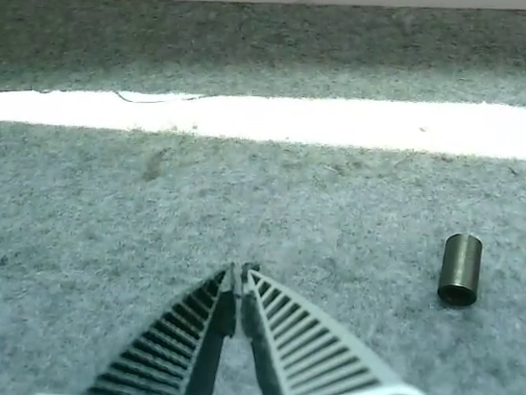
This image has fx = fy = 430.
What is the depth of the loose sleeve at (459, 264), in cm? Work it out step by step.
Physical span ≈ 3.8 cm
Edge pixels: (456, 306), (463, 234)
Span in the image = √((463 − 456)² + (306 − 234)²) = 72 px
Distance = focal length × physical span / span in the image = 430 × 3.8 / 72 = 22.7 cm
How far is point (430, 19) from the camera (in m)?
0.397
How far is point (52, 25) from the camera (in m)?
0.380
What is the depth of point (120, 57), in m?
0.351
